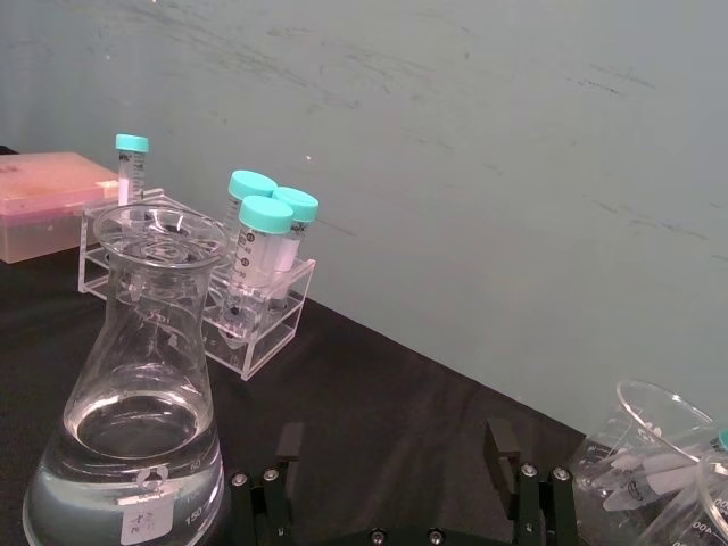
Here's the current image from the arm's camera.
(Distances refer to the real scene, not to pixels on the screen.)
### What distance separates pixel [555, 25] from pixel [215, 403]?
56.3 centimetres.

### Order pixel [516, 225] and pixel [215, 403] by distance to the camera: which is closest?
Pixel [215, 403].

### depth of pixel [395, 115]
63.6 centimetres.

### Estimate the camera's range to pixel [555, 25].
53.8 centimetres.

